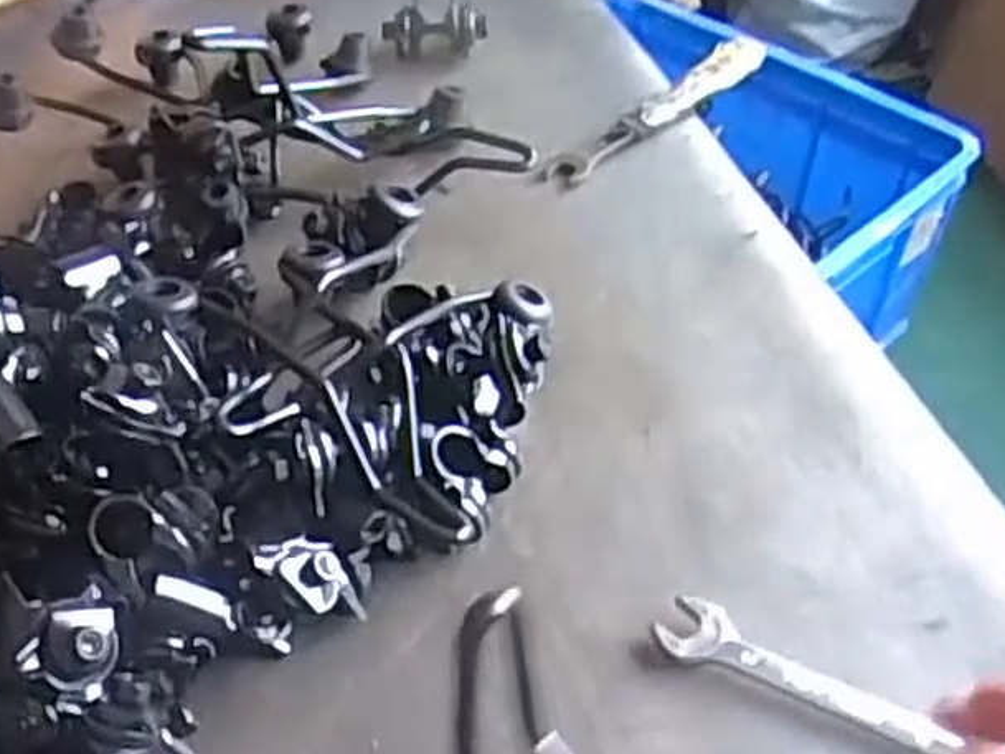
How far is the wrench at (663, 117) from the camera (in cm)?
72.6
